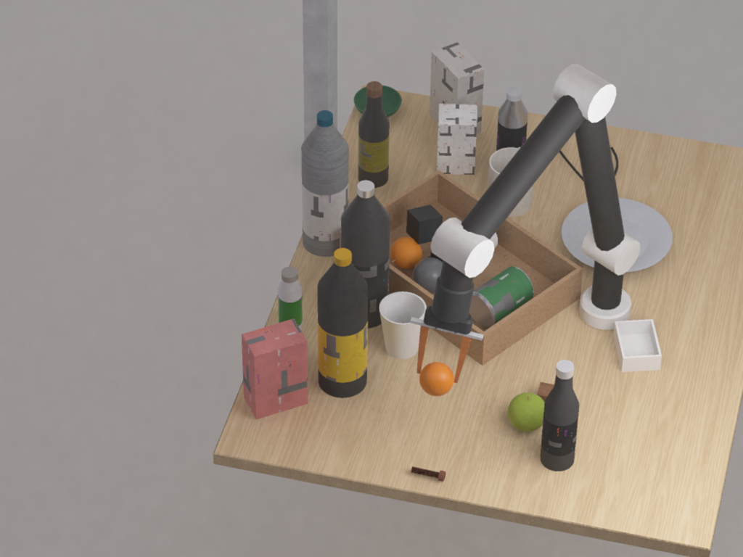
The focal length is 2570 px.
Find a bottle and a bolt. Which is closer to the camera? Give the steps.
Bottle: pixel (374, 138), depth ≈ 492.5 cm
Bolt: pixel (429, 473), depth ≈ 444.9 cm
Compare the depths: 444.9 < 492.5
Closer to the camera: bolt
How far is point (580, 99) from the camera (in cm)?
425.8
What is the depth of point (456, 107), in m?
4.991
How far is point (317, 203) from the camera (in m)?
4.777
